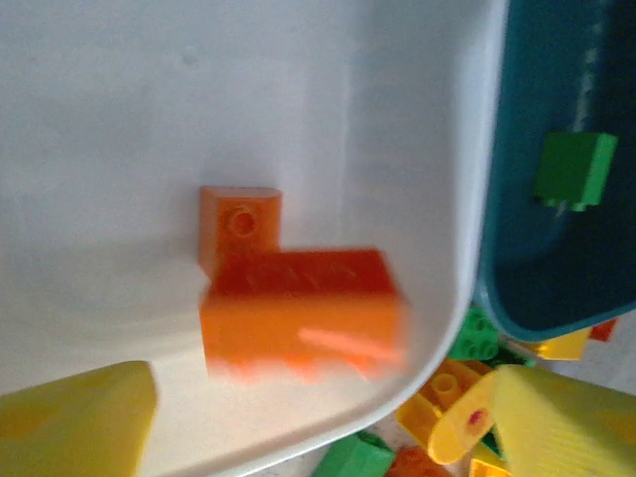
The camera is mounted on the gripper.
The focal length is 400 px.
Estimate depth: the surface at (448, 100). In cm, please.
approximately 13.3 cm
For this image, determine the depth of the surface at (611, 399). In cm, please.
approximately 7.1 cm
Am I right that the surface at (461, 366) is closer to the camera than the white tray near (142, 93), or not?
nope
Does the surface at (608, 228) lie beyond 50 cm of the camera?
nope
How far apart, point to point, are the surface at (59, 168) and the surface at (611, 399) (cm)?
approximately 15.8 cm
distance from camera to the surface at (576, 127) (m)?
approximately 0.243 m
